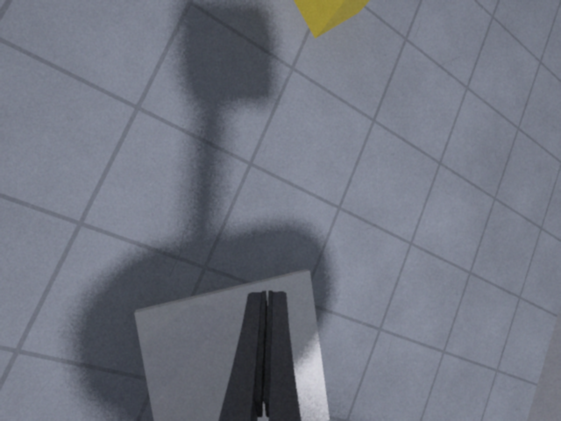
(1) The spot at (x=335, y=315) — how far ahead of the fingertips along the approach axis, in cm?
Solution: 2.3 cm.
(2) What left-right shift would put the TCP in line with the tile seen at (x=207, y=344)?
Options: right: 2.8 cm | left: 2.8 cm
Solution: left: 2.8 cm
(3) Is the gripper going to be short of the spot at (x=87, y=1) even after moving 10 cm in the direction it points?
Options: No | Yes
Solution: No
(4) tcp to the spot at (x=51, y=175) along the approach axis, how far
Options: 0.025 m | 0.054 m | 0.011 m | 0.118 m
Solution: 0.025 m
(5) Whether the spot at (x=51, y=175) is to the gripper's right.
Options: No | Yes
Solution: No
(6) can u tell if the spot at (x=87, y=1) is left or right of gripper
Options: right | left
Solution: left
